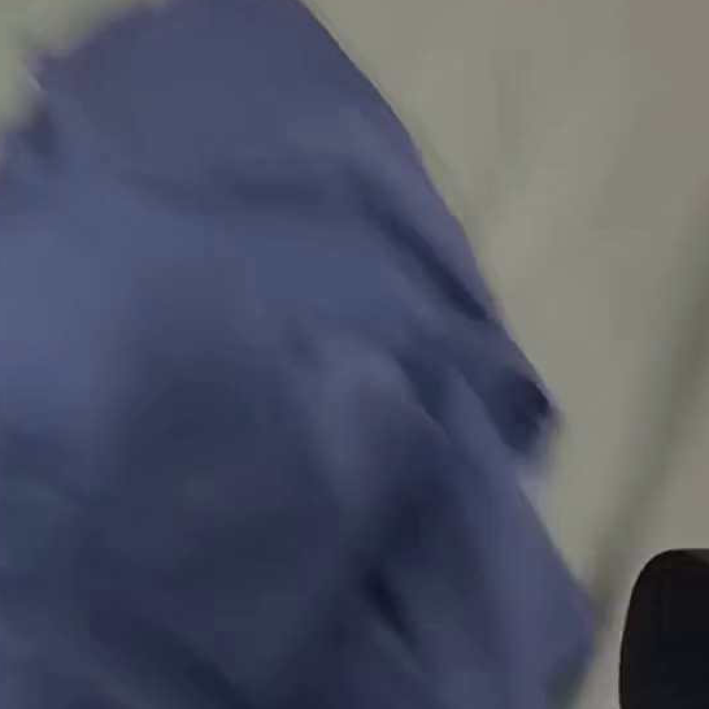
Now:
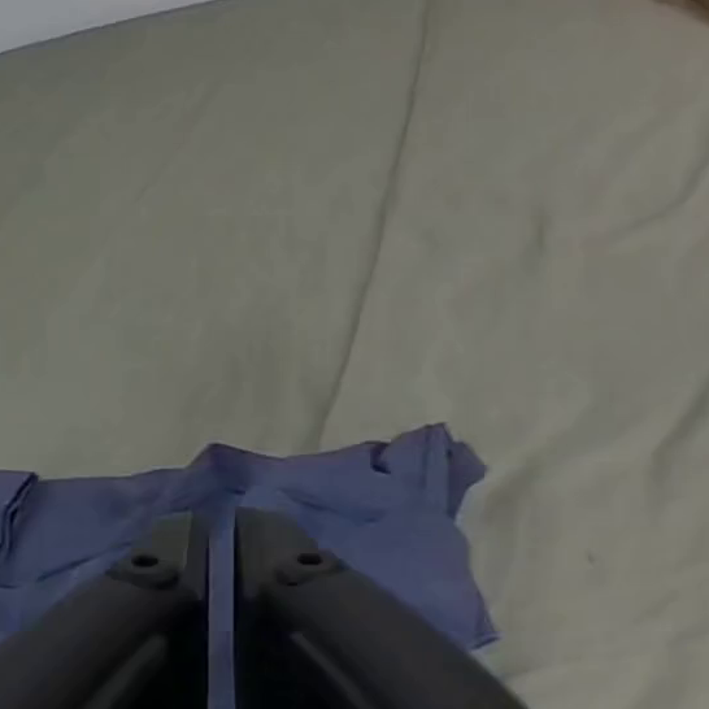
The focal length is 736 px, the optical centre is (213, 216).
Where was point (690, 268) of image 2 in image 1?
[452, 58]
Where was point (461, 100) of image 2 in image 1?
out of view
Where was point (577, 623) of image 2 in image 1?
hidden
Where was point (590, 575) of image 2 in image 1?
hidden
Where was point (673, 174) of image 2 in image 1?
out of view
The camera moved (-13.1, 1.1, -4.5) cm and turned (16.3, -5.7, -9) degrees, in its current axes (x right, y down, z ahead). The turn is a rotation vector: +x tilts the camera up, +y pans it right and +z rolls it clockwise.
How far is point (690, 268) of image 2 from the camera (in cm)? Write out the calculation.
In image 1: (452, 58)
Lens distortion: too large to triangulate
Estimated depth ≈ 38.5 cm
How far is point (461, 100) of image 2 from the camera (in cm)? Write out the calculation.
In image 1: out of view, so can't triangulate
Estimated depth ≈ 63.3 cm
